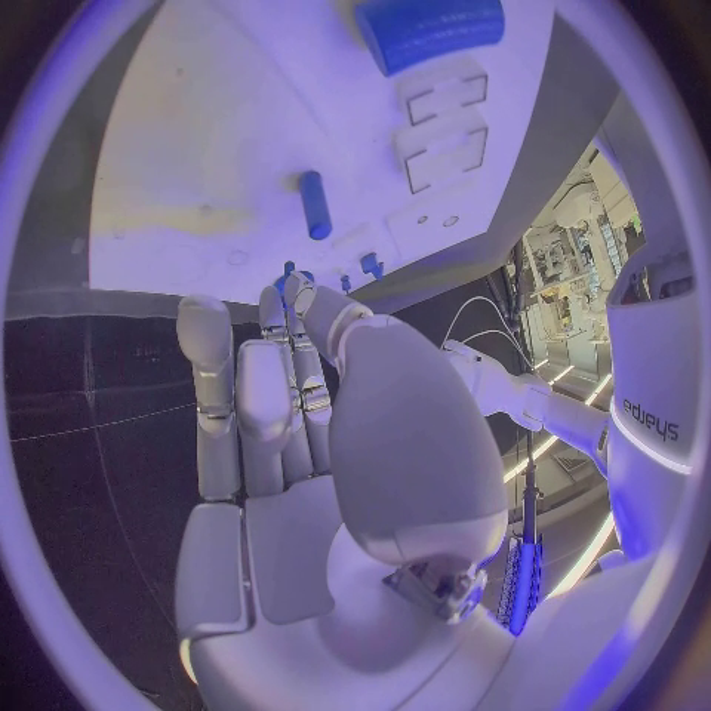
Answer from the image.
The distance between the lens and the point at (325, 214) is 11.5 centimeters.
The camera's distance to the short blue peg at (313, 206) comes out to 11.5 centimeters.
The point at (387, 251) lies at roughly 27.4 centimeters from the camera.
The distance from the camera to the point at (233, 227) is 14.7 centimeters.
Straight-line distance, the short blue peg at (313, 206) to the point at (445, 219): 19.8 centimeters.
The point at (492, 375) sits 35.7 centimeters from the camera.
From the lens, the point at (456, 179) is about 15.7 centimeters away.
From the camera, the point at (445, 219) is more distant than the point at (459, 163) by 10.7 centimeters.
